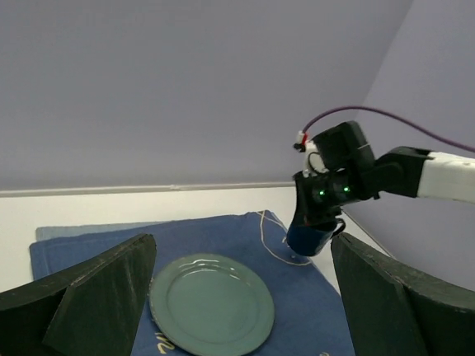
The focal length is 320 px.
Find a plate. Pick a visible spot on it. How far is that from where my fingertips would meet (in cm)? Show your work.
Where the fingertips would meet: at (243, 237), depth ≈ 14.9 cm
Plate: at (213, 306), depth ≈ 55.7 cm
Forward = object depth - fingertip depth = 55.7 - 14.9 = 40.8 cm
Right of the fingertips ≈ -6.9 cm
Down from the fingertips ≈ 16.4 cm
Distance = √(forward² + right² + down²) = √(40.8² + (-6.9)² + 16.4²) = 44.5 cm
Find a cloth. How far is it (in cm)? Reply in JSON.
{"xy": [308, 346], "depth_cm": 55.7}
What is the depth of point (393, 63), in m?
0.904
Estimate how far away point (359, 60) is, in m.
0.891
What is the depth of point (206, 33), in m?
0.652
